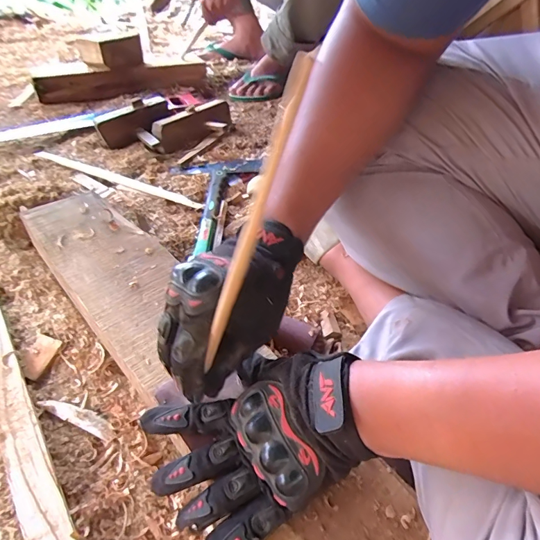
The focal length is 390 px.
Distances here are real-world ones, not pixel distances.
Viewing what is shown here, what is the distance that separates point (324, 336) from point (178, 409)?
0.678 ft

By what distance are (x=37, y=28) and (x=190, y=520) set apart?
65.13 inches

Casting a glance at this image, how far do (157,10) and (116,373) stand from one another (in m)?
1.902

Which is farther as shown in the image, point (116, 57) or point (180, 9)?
point (180, 9)

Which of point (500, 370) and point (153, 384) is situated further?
point (153, 384)

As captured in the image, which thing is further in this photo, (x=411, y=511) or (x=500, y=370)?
(x=411, y=511)

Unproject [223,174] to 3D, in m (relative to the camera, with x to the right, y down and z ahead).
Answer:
(-0.083, -0.168, 0.693)

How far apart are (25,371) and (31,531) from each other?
0.177 metres

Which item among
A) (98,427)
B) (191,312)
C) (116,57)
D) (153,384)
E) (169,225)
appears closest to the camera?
(191,312)

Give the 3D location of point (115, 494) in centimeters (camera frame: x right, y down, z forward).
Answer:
(-14.7, 21.4, 37.4)

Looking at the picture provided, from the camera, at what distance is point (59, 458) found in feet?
1.303

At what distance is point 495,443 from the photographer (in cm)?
20.7

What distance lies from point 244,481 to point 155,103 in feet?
2.397

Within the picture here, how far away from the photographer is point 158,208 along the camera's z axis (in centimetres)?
63.3

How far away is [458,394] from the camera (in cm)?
22.5

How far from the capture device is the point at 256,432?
0.291 meters

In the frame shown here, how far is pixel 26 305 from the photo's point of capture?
0.516m

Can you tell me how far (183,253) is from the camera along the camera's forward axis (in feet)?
1.848

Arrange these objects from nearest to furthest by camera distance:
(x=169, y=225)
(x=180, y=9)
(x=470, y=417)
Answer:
1. (x=470, y=417)
2. (x=169, y=225)
3. (x=180, y=9)

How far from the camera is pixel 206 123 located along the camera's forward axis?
795 millimetres

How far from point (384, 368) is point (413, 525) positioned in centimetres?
13.7

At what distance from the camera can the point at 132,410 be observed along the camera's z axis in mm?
432

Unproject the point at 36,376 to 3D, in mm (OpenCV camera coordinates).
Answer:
(-268, 122, 451)
